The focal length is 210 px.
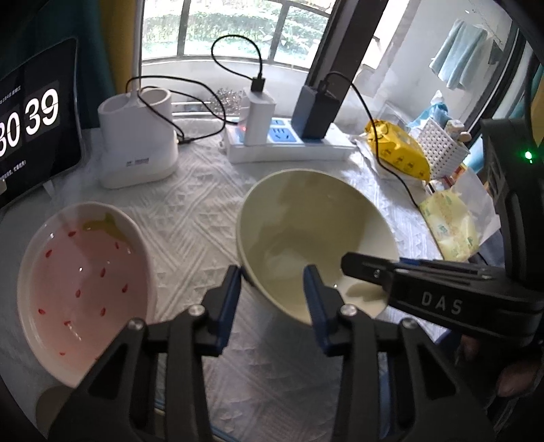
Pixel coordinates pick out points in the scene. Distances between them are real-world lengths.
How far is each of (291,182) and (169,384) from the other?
0.150 meters

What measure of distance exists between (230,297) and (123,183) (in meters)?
0.179

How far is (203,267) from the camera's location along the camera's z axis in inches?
6.33

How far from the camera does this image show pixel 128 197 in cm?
17.5

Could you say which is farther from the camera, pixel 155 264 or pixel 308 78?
pixel 308 78

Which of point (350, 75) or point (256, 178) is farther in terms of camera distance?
point (350, 75)

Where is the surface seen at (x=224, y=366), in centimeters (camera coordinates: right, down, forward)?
(-3.3, 10.6, 12.0)

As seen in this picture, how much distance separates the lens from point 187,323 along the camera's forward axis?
68mm

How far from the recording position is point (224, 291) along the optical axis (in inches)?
3.56

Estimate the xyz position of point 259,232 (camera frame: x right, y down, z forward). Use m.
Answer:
(-0.008, 0.010, 0.161)

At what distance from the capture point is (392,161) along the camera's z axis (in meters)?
0.275

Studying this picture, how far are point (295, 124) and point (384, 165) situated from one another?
150 mm

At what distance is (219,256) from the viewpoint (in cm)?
17.0

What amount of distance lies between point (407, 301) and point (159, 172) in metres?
0.234

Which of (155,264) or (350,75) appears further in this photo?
(350,75)

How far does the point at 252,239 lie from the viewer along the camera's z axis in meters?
0.154

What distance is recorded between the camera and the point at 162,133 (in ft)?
0.644

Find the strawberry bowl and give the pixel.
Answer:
(81,282)
